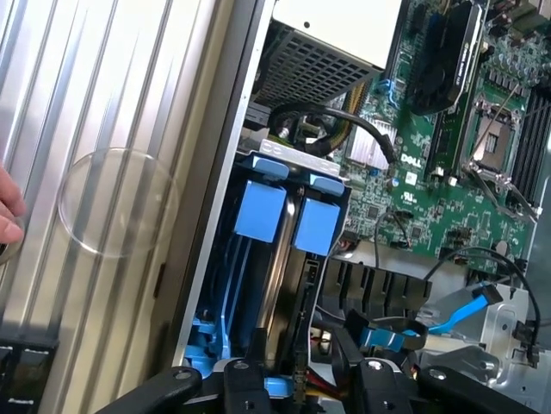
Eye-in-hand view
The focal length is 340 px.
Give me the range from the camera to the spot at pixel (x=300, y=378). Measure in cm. 16.2 centimeters
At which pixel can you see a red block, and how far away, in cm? not in frame
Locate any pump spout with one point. no pump spout in this image
